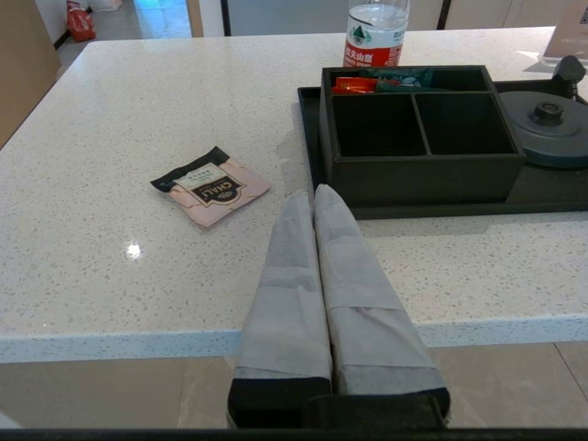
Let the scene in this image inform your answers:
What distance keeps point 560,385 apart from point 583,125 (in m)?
0.930

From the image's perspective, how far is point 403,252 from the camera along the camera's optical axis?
34.7 centimetres

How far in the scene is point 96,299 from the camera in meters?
0.309

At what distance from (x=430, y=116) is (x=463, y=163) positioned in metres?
0.073

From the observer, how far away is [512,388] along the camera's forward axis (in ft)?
3.576

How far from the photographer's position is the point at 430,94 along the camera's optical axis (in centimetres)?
36.6

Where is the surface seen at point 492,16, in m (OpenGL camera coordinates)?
(0.893, 0.915, -1.836)

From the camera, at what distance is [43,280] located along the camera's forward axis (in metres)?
0.320

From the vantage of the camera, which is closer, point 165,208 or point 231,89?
point 165,208

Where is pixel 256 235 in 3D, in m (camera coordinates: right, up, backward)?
(-0.033, -0.013, -0.359)

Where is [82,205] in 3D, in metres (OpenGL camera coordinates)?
(-0.206, 0.015, -0.383)

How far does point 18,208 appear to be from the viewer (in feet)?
1.244

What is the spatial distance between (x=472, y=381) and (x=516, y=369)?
13.3 cm

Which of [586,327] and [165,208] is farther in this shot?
[165,208]

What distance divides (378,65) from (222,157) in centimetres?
18.9

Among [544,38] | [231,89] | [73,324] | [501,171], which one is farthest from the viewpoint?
[544,38]

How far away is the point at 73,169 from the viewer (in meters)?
0.421

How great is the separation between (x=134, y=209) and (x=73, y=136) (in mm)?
165

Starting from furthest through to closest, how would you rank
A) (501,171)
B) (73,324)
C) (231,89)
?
(231,89) > (501,171) > (73,324)

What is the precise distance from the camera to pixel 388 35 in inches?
15.76

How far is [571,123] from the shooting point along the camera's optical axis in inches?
17.94

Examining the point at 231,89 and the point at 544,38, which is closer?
the point at 231,89

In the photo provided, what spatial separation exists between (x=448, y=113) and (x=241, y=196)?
0.210 m
